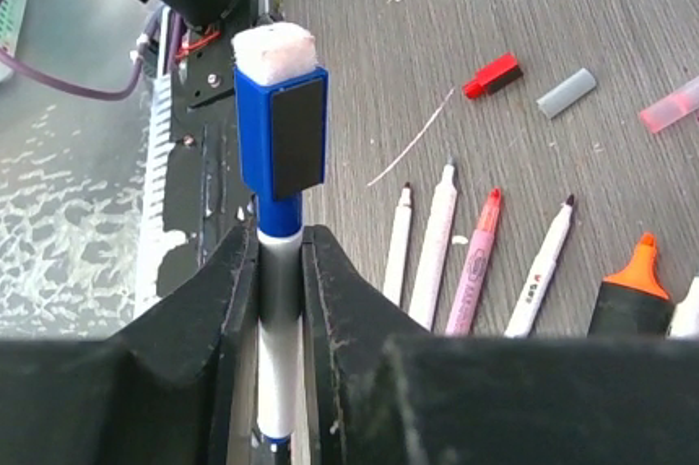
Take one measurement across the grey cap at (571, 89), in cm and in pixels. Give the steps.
Real span ≈ 3.1 cm
Opposite edges: (541, 111), (591, 75)
Apparent span = sqrt((591 - 541)^2 + (111 - 75)^2) = 62 px
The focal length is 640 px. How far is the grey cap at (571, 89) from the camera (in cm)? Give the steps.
Depth = focal length * real span / apparent span = 640 * 3.1 / 62 = 32.0 cm
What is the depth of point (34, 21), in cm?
78.8
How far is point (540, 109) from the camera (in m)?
0.352
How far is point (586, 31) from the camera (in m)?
0.354
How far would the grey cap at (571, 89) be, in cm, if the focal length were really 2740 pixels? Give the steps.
Depth = focal length * real span / apparent span = 2740 * 3.1 / 62 = 137.0 cm
